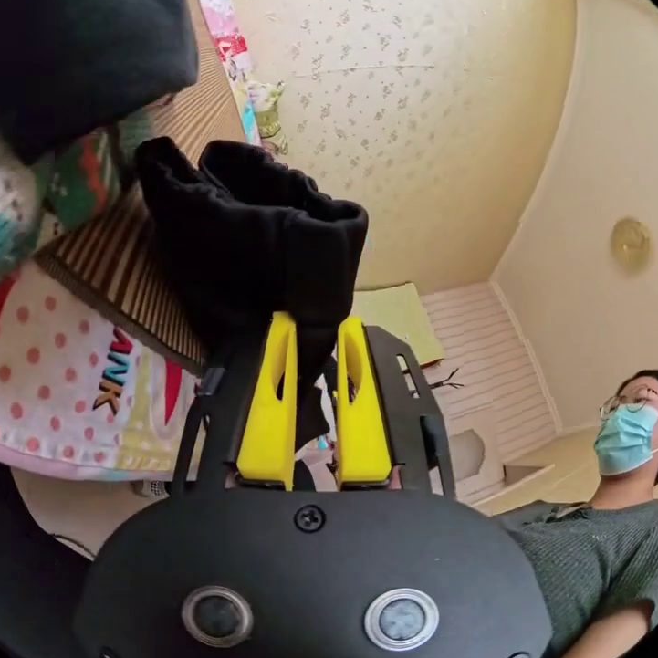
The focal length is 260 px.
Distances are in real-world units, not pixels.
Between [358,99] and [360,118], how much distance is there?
13.4 centimetres

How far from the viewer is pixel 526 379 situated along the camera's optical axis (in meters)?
2.683

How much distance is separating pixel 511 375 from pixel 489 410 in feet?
1.843

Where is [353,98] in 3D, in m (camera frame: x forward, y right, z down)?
(1.255, 0.172, -1.492)

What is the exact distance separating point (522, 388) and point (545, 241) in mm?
1759

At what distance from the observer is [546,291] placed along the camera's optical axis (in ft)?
7.532

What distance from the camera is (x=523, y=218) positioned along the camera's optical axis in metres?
2.282

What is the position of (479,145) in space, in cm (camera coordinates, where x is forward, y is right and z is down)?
(158.2, 126.6, -149.7)

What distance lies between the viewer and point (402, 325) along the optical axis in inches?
111.28

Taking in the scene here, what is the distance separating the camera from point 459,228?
2380 millimetres

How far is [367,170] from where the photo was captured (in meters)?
1.752

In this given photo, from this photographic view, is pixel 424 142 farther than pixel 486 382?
No

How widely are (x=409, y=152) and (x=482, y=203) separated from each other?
1040 millimetres

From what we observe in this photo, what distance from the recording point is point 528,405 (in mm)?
2551

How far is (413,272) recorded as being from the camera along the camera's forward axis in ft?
9.444

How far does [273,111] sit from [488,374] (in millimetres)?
3308

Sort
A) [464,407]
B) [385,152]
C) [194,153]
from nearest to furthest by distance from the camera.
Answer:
[194,153]
[385,152]
[464,407]

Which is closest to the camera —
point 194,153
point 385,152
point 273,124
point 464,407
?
point 194,153

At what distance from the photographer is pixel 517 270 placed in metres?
2.687

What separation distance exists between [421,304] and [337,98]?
231.0 centimetres

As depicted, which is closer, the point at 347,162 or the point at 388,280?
the point at 347,162

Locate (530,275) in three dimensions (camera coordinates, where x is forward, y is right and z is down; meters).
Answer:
(2.476, 2.412, -0.610)

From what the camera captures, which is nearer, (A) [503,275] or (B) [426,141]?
(B) [426,141]
